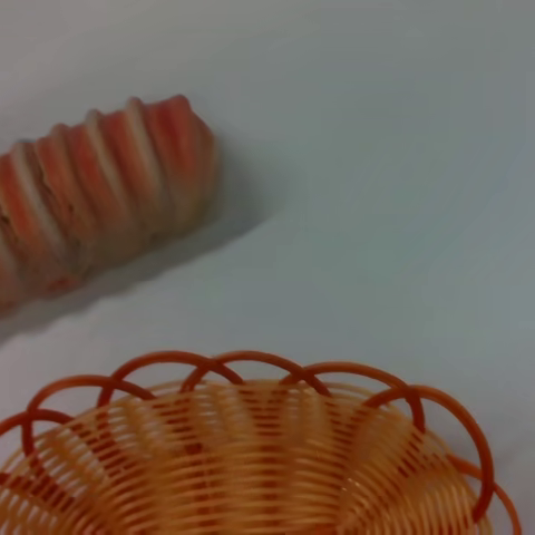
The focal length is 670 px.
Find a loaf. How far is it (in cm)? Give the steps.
Position in the image: (77, 201)
Edge pixels: (49, 132), (104, 268)
Apparent size = √((104 - 49)² + (268 - 132)²) = 147 px
Physical size ≈ 5.8 cm
Distance = focal length · physical size / apparent size = 670 · 5.8 / 147 = 26.4 cm
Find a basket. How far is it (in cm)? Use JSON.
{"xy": [351, 478], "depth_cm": 22.2}
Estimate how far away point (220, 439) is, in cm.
22.5
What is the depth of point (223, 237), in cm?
28.8
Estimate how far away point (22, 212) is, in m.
0.258
